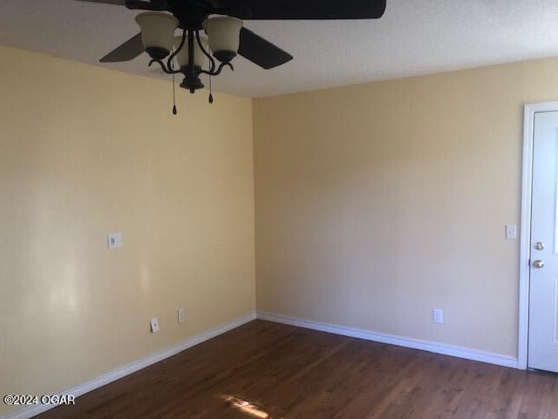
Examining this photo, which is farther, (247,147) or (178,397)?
(247,147)

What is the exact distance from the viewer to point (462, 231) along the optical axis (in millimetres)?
3535

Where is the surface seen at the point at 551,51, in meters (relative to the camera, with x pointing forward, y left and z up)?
(3.00, -1.91, 1.10)

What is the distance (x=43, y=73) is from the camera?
284 cm

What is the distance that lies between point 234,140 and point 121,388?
2.51m

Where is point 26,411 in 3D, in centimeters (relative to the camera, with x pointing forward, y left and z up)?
(279, 164, -131)

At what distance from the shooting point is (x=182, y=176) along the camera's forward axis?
12.6ft

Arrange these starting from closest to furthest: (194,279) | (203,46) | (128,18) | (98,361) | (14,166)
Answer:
(203,46), (128,18), (14,166), (98,361), (194,279)

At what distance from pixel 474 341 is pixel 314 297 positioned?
1.52m

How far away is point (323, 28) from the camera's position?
2.41 metres

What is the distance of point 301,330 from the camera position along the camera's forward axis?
4387 mm

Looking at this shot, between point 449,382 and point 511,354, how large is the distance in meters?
0.63

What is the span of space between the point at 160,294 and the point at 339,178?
1953mm

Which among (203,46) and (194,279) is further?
(194,279)

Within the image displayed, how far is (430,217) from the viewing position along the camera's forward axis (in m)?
3.67

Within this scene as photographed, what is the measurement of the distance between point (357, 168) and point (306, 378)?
190 cm

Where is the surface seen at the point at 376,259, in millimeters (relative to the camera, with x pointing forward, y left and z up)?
(3971, -899, -464)

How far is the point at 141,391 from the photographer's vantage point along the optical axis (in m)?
3.14

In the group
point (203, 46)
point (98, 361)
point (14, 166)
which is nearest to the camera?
point (203, 46)

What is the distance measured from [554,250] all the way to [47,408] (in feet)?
12.4

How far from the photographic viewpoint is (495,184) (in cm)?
338

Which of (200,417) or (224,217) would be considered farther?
(224,217)

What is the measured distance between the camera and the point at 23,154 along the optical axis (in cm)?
275
